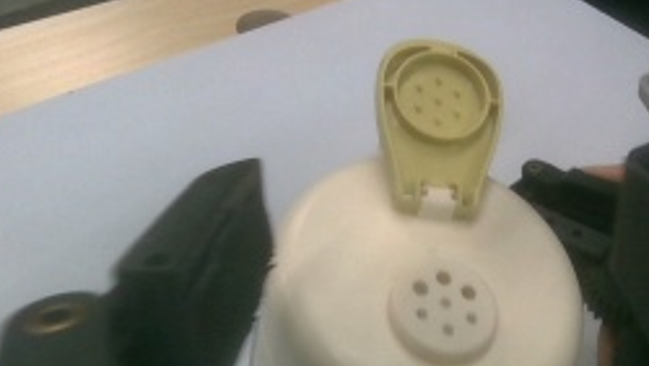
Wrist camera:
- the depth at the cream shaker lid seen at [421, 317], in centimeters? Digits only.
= 12.2
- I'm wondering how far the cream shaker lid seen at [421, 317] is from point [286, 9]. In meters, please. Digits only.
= 0.370
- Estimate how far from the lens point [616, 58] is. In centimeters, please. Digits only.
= 42.0
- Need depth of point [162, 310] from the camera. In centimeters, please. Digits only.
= 7.2
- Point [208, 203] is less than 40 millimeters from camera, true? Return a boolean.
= false
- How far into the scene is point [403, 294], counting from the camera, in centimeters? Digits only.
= 12.5
